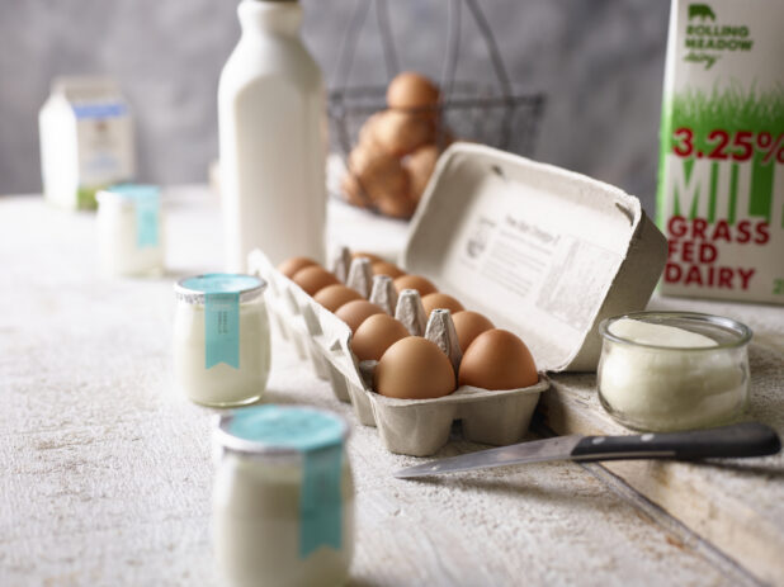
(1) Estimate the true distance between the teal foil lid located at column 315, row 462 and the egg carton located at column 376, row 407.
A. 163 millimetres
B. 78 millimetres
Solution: A
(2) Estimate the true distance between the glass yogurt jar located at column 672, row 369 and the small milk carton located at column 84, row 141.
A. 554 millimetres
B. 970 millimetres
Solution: B
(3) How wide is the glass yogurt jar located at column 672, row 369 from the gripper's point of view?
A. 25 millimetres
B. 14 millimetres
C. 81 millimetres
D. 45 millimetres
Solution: C
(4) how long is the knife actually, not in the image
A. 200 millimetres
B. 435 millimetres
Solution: A
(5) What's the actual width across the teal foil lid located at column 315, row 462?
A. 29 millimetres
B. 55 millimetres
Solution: B
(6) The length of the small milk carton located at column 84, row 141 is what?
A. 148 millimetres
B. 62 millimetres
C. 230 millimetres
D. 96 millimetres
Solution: A
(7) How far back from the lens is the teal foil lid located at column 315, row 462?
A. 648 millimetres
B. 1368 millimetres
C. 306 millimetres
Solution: A
